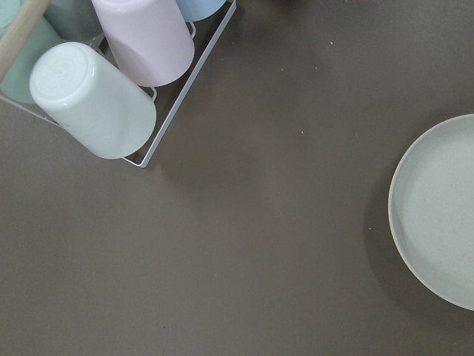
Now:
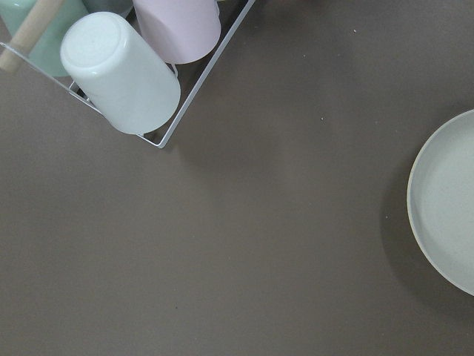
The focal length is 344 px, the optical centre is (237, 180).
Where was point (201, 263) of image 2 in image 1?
[187, 282]
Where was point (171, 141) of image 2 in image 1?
[153, 160]
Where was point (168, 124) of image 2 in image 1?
[149, 143]
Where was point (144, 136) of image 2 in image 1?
[125, 157]
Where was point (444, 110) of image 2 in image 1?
[423, 118]
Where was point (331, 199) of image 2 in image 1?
[314, 213]
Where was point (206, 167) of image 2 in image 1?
[188, 185]
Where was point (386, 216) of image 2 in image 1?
[370, 228]
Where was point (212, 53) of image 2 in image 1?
[188, 72]
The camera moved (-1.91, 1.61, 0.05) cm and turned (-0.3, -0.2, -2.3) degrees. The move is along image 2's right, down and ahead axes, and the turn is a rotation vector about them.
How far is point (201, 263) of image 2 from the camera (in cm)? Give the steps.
Same point in image 1: (187, 282)
Lens distortion: small
Corrected for the turn = (187, 282) rotated by (0.3, 0.2, 2.3) degrees = (184, 278)
Shift in x = 184 − 201 = -17 px
Pixels from centre = 184 − 237 = -53 px
Depth = (focal length × move right − pixels from centre × move ahead) ÷ shift = (344 × (-1.91) − (-53) × 0.05) ÷ (-17) = (-657.04 − (-2.65)) ÷ (-17) = -654.39 ÷ (-17) = 38.5 cm
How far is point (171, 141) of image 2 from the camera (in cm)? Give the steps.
Same point in image 1: (153, 160)
Lens distortion: small
Corrected for the turn = (153, 160) rotated by (0.3, 0.2, 2.3) degrees = (155, 155)
Shift in x = 155 − 171 = -16 px
Pixels from centre = 155 − 237 = -82 px
Depth = (focal length × move right − pixels from centre × move ahead) ÷ shift = (344 × (-1.91) − (-82) × 0.05) ÷ (-16) = (-657.04 − (-4.1)) ÷ (-16) = -652.94 ÷ (-16) = 40.8 cm
